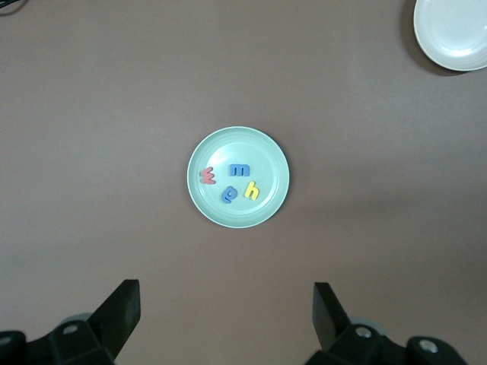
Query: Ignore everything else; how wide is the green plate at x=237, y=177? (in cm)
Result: 20 cm
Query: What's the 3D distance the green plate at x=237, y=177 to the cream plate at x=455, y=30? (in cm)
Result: 50 cm
